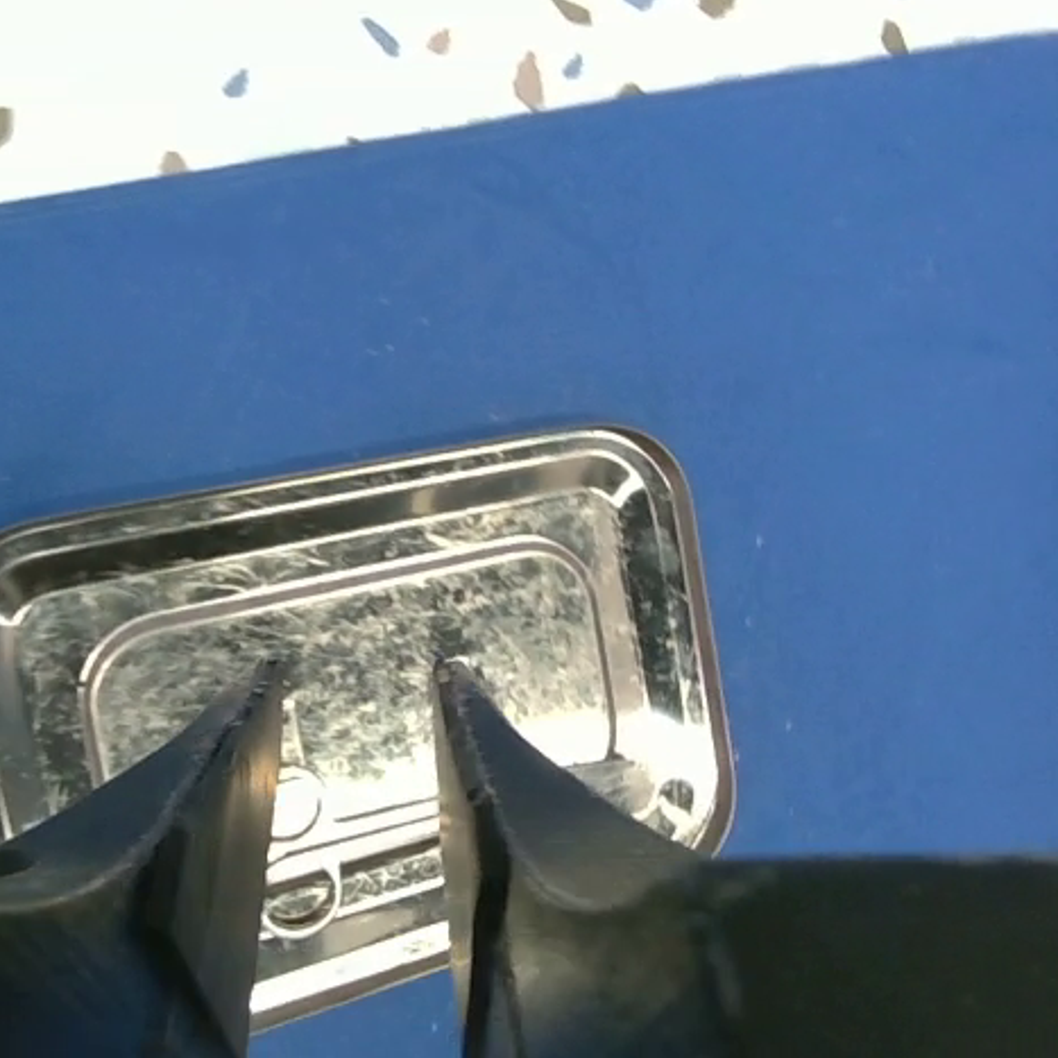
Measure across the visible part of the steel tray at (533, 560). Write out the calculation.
Actual span ≈ 16.7 cm
Opposite edges: (291, 480), (379, 986)
Span in the image = √((379 − 291)² + (986 − 480)²) = 514 px
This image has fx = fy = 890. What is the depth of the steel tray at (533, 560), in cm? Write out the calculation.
Distance from the camera = focal length × actual span / span in the image = 890 × 16.7 / 514 = 28.9 cm
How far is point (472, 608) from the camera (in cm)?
29.5
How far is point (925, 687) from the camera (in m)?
0.349
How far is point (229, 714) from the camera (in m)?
0.115
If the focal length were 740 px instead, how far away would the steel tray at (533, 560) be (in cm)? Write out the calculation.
Distance from the camera = focal length × actual span / span in the image = 740 × 16.7 / 514 = 24.0 cm
